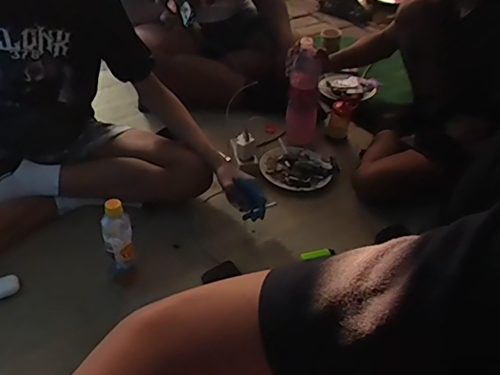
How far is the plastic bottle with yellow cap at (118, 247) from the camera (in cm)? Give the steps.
Opposite edges: (112, 198), (125, 285)
Physical span ≈ 17.4 cm
Span in pixels = √((125 − 112)² + (285 − 198)²) = 88 px
Focal length ≈ 450 px
Distance from the camera = focal length × physical span ÷ span in pixels = 450 × 17.4 ÷ 88 = 89.0 cm
